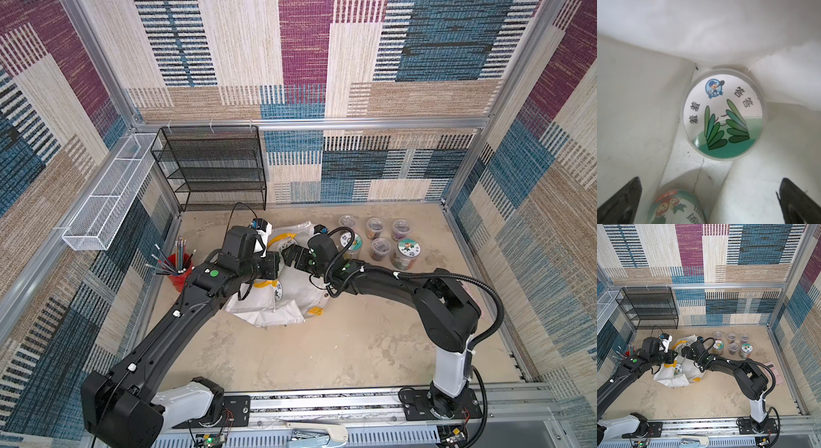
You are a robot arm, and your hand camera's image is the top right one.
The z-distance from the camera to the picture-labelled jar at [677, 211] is 16.9cm.
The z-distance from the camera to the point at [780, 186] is 9.6cm.
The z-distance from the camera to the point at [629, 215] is 8.6cm.
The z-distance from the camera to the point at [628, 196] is 8.2cm.
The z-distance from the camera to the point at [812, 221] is 6.7cm.
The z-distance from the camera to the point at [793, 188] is 8.2cm.
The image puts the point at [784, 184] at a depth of 9.1cm.
